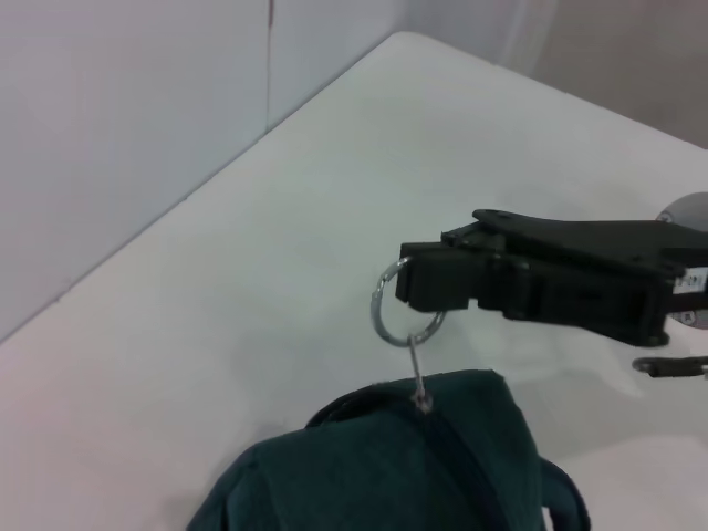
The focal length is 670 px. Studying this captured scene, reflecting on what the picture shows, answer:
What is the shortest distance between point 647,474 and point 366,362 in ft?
0.644

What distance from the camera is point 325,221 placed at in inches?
21.93

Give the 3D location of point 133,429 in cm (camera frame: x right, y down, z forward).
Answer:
(-13.2, 10.0, 41.9)

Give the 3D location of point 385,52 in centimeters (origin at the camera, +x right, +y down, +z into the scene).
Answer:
(4.2, -23.3, 73.1)

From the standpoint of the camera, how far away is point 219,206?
549mm

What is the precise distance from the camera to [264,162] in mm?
591

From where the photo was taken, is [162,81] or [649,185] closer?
[162,81]

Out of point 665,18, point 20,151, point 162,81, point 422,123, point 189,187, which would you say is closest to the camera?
point 20,151

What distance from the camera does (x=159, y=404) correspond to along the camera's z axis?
0.432m

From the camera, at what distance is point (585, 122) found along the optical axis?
698 millimetres

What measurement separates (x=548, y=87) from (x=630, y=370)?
0.357 m

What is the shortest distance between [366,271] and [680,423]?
24.6cm

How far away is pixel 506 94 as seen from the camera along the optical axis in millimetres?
711

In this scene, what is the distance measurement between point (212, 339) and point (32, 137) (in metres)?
0.172

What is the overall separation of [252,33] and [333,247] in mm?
175

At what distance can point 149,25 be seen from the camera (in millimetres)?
418

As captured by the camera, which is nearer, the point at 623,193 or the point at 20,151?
the point at 20,151

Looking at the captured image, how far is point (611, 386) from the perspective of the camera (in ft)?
1.589

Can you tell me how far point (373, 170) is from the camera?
60.6cm

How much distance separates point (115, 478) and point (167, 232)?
19.6 centimetres

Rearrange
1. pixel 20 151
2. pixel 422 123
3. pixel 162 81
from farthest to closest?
pixel 422 123
pixel 162 81
pixel 20 151

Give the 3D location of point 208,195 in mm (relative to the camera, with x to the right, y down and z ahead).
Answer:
(-114, -60, 555)

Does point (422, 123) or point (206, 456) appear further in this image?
point (422, 123)
